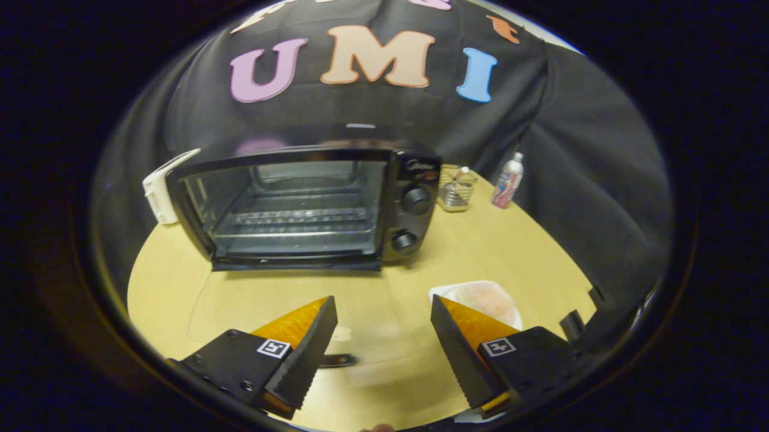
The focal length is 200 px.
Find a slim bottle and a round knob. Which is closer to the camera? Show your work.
Slim bottle: pixel (511, 174), depth ≈ 47.3 cm
Round knob: pixel (415, 201), depth ≈ 20.7 cm
Compare the depths: 20.7 < 47.3
Closer: round knob
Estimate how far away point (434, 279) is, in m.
0.285
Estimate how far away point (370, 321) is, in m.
0.211
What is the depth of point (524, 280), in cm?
30.0
